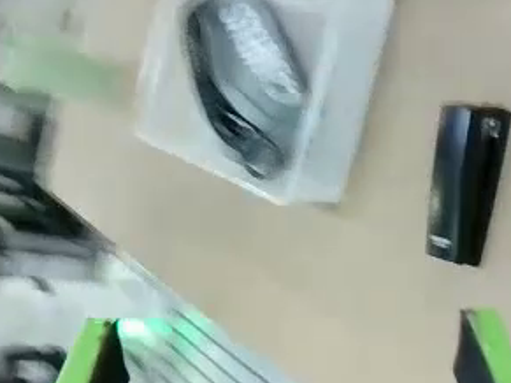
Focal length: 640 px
what length is the black stapler
Answer in a sentence.
=> It's 111 mm long.
How far off is the black stapler from whoever took this picture? Tell me briefly.
=> Maybe 427 mm.
